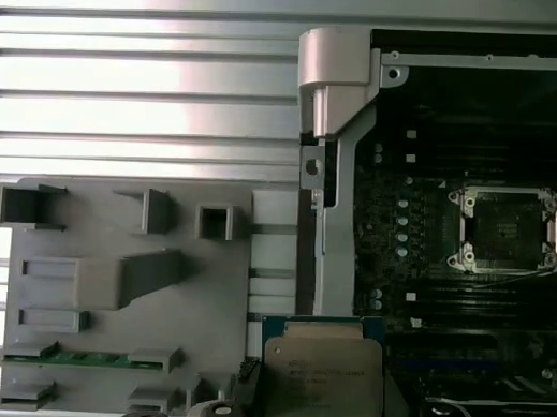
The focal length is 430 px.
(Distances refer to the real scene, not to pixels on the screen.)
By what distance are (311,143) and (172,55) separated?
0.534 ft

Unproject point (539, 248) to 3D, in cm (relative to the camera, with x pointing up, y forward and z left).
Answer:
(-3.4, 35.0, -22.2)

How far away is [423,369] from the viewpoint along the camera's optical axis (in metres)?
0.345

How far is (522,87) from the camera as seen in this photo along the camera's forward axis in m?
0.254

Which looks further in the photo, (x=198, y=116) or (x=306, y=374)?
(x=198, y=116)

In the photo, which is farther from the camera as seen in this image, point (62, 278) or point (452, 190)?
point (62, 278)

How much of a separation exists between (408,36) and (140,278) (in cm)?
22.2

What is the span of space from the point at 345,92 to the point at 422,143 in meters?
0.166

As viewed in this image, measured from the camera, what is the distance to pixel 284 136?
1.291 ft

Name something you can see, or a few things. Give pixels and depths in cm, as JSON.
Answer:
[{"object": "cpu", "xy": [322, 386], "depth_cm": 15.0}, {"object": "grey plastic fixture", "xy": [117, 293], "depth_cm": 24.7}, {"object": "open socket", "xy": [498, 229], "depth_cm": 35.4}]

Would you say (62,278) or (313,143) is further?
(62,278)

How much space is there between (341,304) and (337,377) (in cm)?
6.6

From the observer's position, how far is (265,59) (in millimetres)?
399

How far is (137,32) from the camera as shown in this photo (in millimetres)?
408

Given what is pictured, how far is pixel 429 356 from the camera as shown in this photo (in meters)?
0.351

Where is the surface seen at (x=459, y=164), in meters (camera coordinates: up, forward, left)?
(0.038, 0.360, -0.156)

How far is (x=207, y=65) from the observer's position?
1.319 ft

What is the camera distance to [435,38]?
0.716 feet
